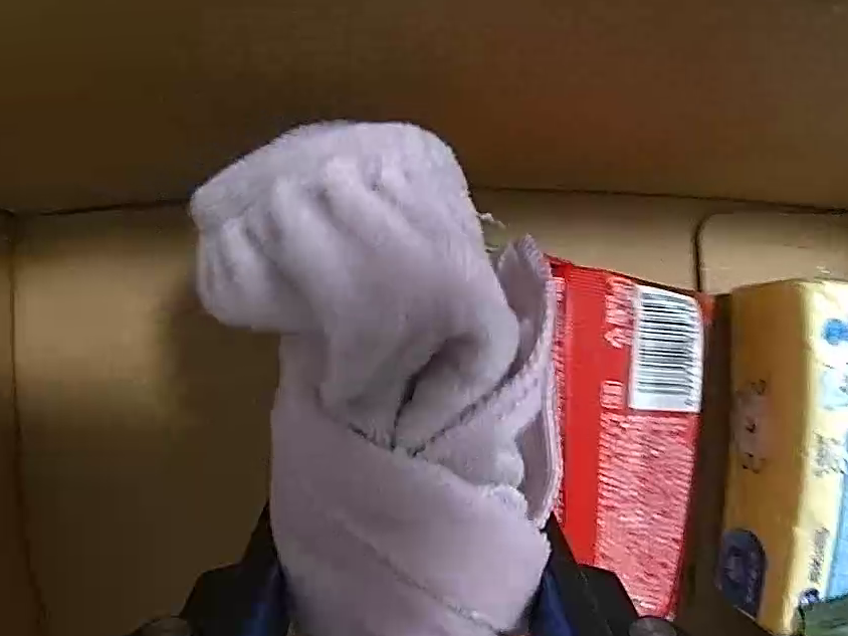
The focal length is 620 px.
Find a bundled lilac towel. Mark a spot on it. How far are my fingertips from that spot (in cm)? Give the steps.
Where the fingertips would meet: at (399, 511), depth ~ 13.1 cm
Bundled lilac towel: at (385, 395), depth ~ 8.5 cm
Forward = object depth - fingertip depth = 8.5 - 13.1 = -4.6 cm
Right of the fingertips ~ -0.2 cm
Down from the fingertips ~ -2.9 cm
Straight-line distance = sqrt(forward**2 + right**2 + down**2) = sqrt((-4.6)**2 + (-0.2)**2 + (-2.9)**2) = 5.4 cm
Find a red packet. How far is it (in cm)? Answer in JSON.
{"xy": [626, 432], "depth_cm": 13.2}
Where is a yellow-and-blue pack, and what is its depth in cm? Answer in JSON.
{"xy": [837, 445], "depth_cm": 11.6}
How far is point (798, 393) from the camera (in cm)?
12.3
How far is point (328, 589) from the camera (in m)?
0.091
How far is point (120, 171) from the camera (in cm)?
12.4
